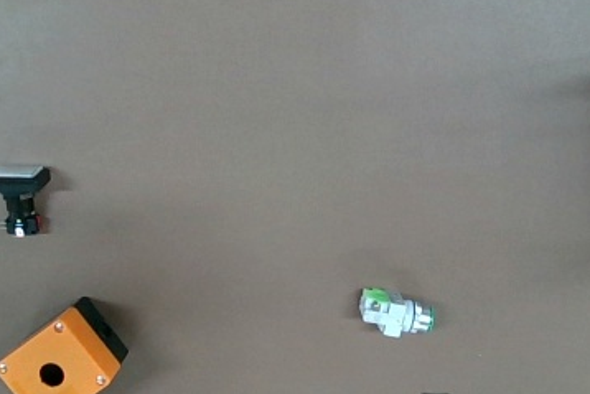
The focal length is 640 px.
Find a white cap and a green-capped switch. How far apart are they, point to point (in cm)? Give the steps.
White cap: at (18, 200), depth ≈ 56.4 cm
Green-capped switch: at (396, 310), depth ≈ 55.2 cm
Difference across the image ≈ 34.5 cm
Depth difference = 56.4 − 55.2 = 1.2 cm
Distance = √(difference across the image² + depth difference²) = √(34.5² + 1.2²) = 34.5 cm
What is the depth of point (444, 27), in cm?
55.1
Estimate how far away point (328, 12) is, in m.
0.553
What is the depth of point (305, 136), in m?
0.569
